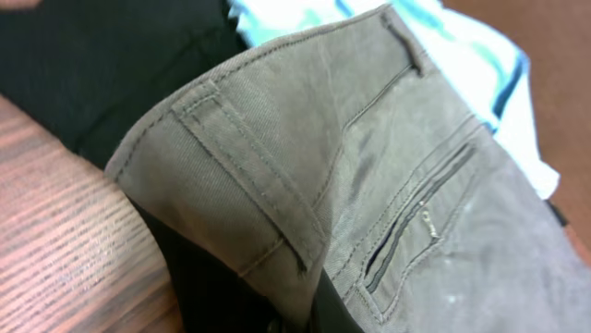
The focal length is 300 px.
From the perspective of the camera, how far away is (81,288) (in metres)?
0.132

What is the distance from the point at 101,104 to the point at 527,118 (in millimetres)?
289

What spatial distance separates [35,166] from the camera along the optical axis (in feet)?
0.451

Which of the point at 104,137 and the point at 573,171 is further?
the point at 573,171

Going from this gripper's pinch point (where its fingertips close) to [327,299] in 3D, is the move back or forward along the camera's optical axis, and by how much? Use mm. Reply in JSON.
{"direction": "back", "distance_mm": 29}

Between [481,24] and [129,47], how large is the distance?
25.4 centimetres

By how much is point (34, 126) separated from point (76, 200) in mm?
41

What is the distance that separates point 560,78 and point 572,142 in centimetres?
6.0

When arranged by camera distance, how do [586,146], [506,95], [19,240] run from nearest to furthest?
[19,240] → [506,95] → [586,146]

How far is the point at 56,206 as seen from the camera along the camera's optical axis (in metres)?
0.136

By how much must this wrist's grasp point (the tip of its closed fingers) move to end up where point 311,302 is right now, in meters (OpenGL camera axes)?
(0.004, 0.005, 0.030)

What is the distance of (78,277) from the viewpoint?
0.434ft

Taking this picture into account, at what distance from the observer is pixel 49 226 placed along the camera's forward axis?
0.133 meters

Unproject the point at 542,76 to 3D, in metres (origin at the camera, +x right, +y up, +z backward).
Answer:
(0.213, 0.076, -0.253)

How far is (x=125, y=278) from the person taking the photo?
0.139 metres

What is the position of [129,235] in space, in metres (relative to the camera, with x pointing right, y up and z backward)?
(-0.079, -0.034, -0.145)

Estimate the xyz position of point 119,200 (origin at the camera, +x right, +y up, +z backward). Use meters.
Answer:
(-0.086, -0.017, -0.148)

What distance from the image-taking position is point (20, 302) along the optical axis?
0.122 m

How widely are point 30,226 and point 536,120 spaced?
1.216 feet

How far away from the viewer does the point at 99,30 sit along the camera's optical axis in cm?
14.6

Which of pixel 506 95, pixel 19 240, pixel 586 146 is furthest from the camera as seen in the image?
pixel 586 146

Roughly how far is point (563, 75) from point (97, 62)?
13.07 inches

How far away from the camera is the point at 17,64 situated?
0.440 feet

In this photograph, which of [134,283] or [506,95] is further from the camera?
[506,95]

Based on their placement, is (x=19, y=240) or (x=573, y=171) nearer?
(x=19, y=240)

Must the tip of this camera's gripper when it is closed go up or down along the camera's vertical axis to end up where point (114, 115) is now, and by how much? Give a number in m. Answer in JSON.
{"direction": "up", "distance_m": 0.059}

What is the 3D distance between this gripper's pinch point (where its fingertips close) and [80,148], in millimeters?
119
